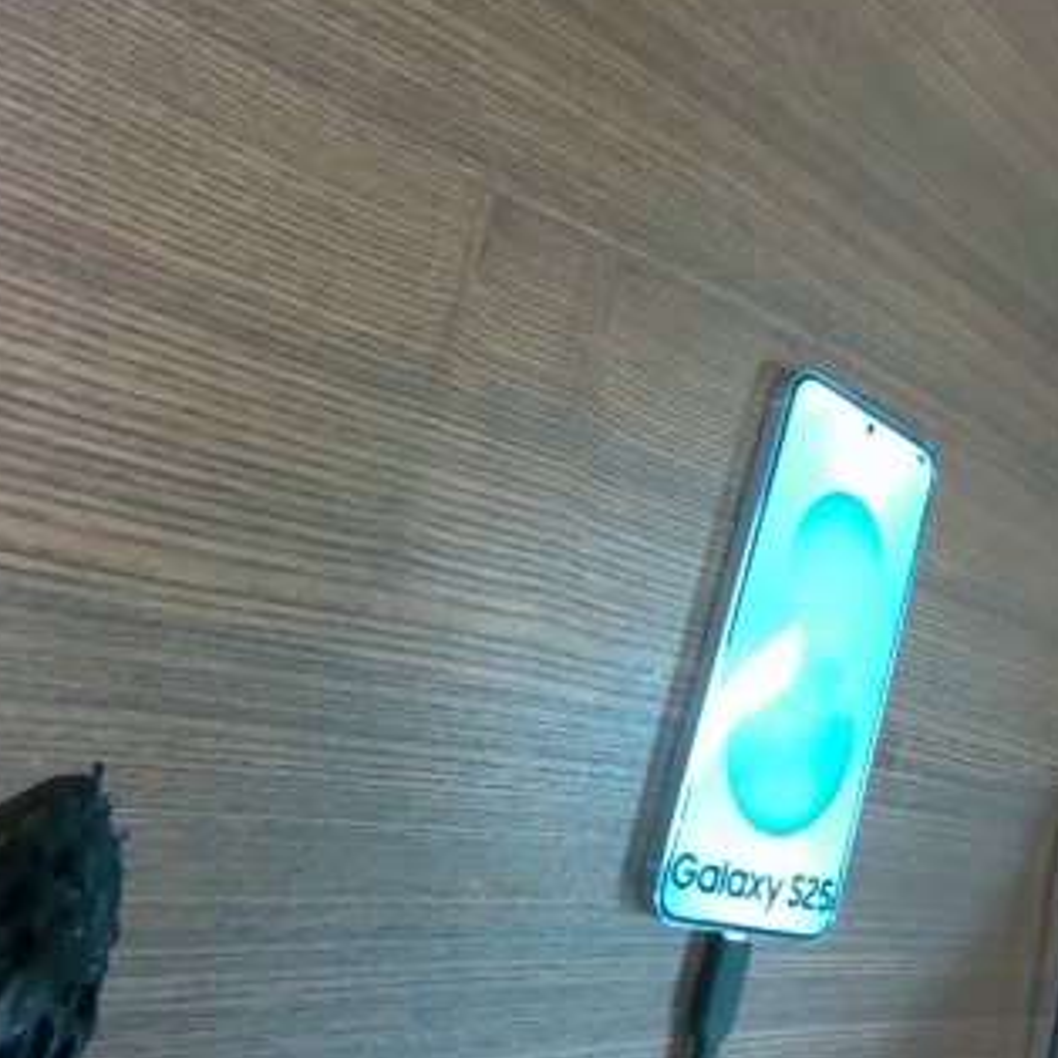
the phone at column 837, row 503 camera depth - 304 mm
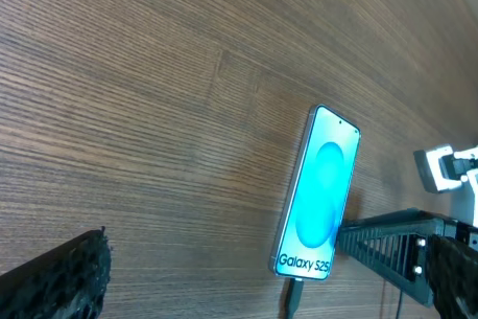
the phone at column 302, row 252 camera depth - 283 mm
